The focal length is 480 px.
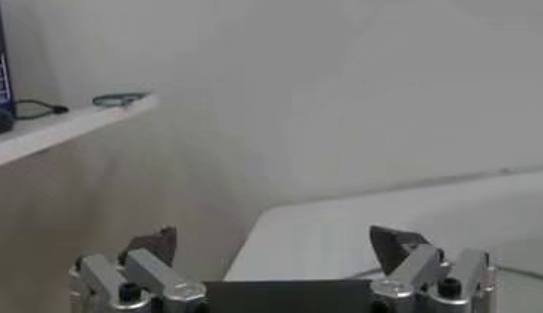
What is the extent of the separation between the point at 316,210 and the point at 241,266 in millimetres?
164

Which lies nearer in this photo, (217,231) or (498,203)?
(498,203)

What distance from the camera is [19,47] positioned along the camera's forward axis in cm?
80.5

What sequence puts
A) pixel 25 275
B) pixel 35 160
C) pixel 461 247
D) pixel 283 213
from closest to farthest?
pixel 461 247
pixel 283 213
pixel 35 160
pixel 25 275

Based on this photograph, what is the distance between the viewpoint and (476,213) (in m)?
0.57

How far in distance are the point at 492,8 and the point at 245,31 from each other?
0.34 meters

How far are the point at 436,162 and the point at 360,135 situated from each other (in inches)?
4.42

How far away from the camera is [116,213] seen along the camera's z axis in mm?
841

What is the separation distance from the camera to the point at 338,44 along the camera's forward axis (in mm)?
685

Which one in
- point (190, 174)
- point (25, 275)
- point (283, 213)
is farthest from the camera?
point (25, 275)

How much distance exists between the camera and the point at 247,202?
77.8 centimetres

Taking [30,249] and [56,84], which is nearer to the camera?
[56,84]

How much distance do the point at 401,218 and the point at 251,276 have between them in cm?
19.9

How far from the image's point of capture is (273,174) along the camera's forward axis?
75.6cm

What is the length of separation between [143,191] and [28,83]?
0.918ft

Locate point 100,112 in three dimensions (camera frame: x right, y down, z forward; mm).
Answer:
(-187, -48, 515)

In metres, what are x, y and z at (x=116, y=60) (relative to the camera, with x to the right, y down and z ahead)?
(-0.254, -0.156, 0.769)

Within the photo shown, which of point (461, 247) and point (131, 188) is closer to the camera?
point (461, 247)

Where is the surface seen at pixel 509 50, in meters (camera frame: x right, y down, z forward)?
(0.314, -0.140, 0.639)

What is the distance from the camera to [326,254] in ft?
1.80

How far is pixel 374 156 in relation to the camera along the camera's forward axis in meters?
0.71

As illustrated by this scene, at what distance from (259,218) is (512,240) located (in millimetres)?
332

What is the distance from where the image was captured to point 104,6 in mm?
751
